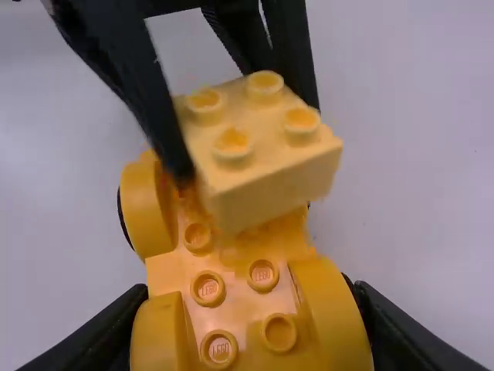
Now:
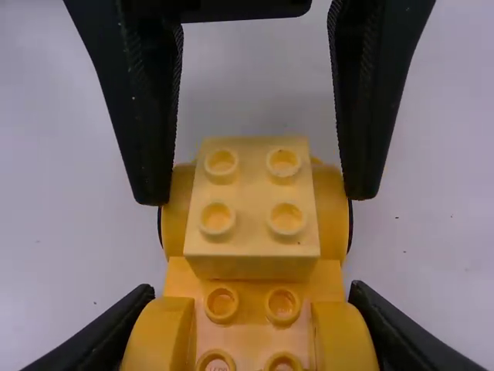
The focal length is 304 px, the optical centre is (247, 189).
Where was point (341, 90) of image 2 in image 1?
moved
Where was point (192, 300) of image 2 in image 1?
moved
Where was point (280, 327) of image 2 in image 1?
moved
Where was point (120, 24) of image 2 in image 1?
moved
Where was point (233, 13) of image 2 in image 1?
moved
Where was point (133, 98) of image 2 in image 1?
moved
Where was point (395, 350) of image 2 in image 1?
on the gripper
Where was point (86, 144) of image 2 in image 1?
out of view
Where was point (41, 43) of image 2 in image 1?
out of view
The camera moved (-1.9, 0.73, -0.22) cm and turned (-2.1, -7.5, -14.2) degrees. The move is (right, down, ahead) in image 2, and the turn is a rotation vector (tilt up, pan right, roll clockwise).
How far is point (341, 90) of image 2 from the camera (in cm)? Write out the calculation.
In image 1: it moved, so can't triangulate
Depth: about 9.3 cm
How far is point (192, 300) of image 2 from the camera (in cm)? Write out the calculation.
In image 1: it moved, so can't triangulate
Depth: about 8.2 cm
